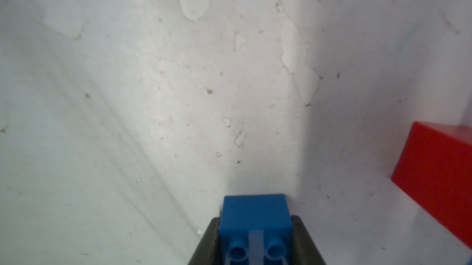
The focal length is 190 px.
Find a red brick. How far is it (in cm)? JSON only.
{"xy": [456, 172], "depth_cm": 7.2}
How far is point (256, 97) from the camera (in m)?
0.08
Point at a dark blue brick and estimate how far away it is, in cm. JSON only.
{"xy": [256, 209], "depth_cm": 8.8}
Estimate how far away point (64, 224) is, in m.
0.10
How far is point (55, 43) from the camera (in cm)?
7.0
